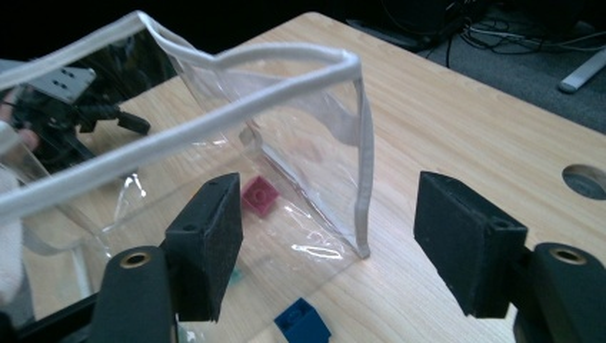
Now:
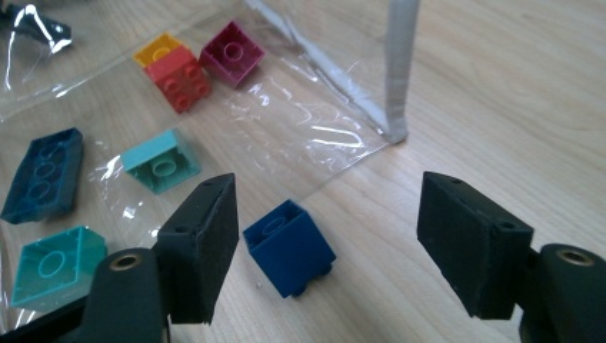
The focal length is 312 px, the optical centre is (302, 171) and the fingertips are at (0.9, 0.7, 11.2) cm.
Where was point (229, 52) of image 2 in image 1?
[257, 196]
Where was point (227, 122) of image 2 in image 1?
[255, 240]
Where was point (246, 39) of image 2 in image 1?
[268, 186]
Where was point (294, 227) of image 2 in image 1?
[308, 319]
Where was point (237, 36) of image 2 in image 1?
[263, 185]
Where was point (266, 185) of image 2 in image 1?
[285, 286]
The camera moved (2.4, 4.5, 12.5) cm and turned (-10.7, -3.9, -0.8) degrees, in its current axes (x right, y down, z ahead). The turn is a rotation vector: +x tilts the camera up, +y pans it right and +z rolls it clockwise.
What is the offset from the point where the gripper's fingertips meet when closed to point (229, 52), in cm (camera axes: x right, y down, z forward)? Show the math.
In image 1: (257, 196)
Lens distortion: small
Corrected for the turn = (257, 196) rotated by (10.7, 3.9, 0.8) degrees = (279, 137)
Disparity in y = 137 - 52 = 85 px
Pixels from centre = 137 - 171 = -34 px
Depth = (focal length * move down - pixels from centre * move ahead) / disparity = (312 * 4.5 - (-34) * 12.5) / 85 = (1404 - (-425)) / 85 = 1829 / 85 = 21.5 cm
Right of the camera = (x - centre x) * depth / focal length = (229 - 302) * 21.5 / 312 = -5.0 cm
Down from the camera = (y - centre y) * depth / focal length = (52 - 171) * 21.5 / 312 = -8.2 cm
From the fingertips = (right, down, depth) - fingertips = (-5.0, -8.2, 21.5) - (0.9, 0.7, 11.2) = (-5.9, -8.9, 10.3) cm
Is that point where the fingertips would close? no
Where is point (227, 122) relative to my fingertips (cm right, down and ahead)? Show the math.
In image 1: (255, 240)
Lens distortion: small
Corrected for the turn = (255, 240) rotated by (10.7, 3.9, 0.8) degrees = (277, 180)
Disparity in y = 180 - 122 = 58 px
Pixels from centre = 180 - 171 = 9 px
Depth = (focal length * move down - pixels from centre * move ahead) / disparity = (312 * 4.5 - 9 * 12.5) / 58 = (1404 - 112.5) / 58 = 1291.5 / 58 = 22.3 cm
Right of the camera = (x - centre x) * depth / focal length = (227 - 302) * 22.3 / 312 = -5.4 cm
Down from the camera = (y - centre y) * depth / focal length = (122 - 171) * 22.3 / 312 = -3.5 cm
From the fingertips = (right, down, depth) - fingertips = (-5.4, -3.5, 22.3) - (0.9, 0.7, 11.2) = (-6.3, -4.2, 11.1) cm
Is that point where the fingertips would close? no
